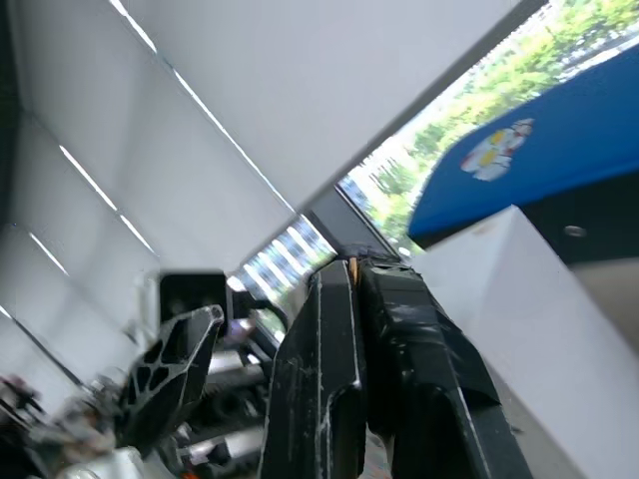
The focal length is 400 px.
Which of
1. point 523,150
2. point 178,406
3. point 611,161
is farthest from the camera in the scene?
point 523,150

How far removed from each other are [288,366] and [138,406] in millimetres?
99

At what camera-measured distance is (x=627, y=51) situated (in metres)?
0.342

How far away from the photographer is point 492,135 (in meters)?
0.446

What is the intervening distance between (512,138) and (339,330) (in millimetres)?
414

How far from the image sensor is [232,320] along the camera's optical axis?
0.212 meters

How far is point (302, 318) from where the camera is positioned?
0.072 m

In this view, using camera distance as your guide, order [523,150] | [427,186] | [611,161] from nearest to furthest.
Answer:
[611,161] < [523,150] < [427,186]

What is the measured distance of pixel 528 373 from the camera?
175 mm

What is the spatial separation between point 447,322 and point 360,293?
2.0cm

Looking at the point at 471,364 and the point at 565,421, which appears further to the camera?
the point at 565,421

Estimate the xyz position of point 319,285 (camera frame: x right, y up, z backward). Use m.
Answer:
(0.001, -0.008, -0.077)

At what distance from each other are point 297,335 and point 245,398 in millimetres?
113

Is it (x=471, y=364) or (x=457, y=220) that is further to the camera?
(x=457, y=220)

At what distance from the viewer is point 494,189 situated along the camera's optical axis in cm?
37.2

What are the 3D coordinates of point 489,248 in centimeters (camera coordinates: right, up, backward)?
(9.6, -0.3, -21.4)

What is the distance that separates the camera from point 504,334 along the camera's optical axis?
17.7 cm

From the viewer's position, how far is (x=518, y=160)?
368mm

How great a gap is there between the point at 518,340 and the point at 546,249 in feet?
0.254

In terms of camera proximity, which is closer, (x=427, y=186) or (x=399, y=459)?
(x=399, y=459)

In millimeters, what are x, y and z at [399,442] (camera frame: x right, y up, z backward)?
(13, -30, -60)

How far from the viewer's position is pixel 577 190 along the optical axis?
29.8cm

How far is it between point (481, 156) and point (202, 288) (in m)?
0.356
